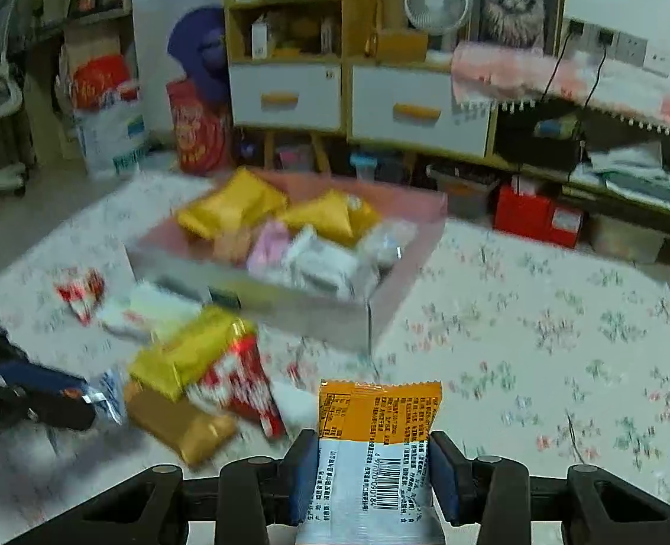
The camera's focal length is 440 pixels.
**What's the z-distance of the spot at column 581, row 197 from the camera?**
About 37.7 in

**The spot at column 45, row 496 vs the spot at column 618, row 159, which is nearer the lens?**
The spot at column 45, row 496

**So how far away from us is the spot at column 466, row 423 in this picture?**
About 10.3 in

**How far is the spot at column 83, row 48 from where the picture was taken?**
About 59.6 in

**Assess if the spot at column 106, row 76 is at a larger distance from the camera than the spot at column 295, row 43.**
Yes

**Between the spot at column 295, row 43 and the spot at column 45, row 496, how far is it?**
About 51.5 in

